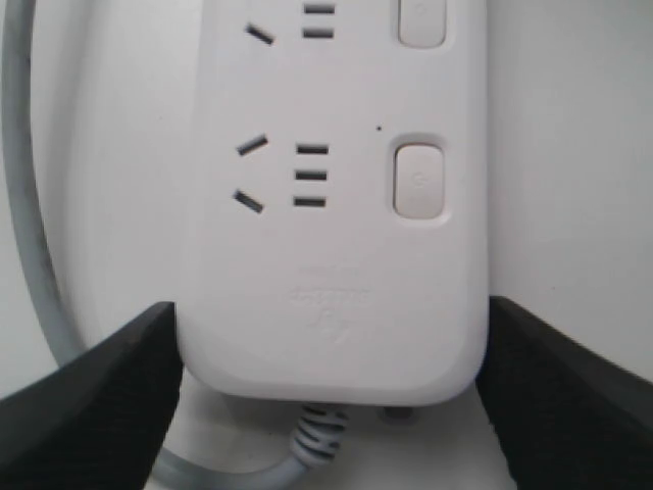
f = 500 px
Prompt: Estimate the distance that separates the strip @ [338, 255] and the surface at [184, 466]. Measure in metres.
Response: 0.070 m

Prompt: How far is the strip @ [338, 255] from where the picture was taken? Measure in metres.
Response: 0.110 m

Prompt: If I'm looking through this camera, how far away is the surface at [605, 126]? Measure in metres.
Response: 0.143 m

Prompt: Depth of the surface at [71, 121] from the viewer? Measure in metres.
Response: 0.148 m

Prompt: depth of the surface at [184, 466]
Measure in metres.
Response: 0.129 m

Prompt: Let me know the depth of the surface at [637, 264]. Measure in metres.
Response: 0.137 m

